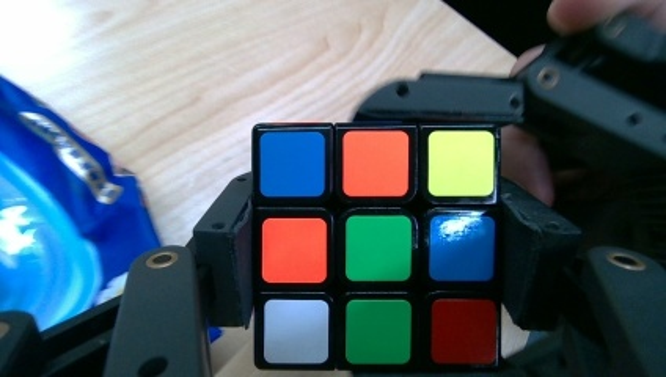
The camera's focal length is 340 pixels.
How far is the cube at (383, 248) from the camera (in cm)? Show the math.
Physical size: about 5.8 cm
Edges: (253, 248), (498, 248)
Size in pixels = 498 - 253 = 245 px
Depth = focal length * physical size / size in pixels = 340 * 5.8 / 245 = 8.0 cm
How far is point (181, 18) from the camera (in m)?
0.256
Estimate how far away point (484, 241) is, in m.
0.080
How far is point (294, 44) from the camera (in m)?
0.282
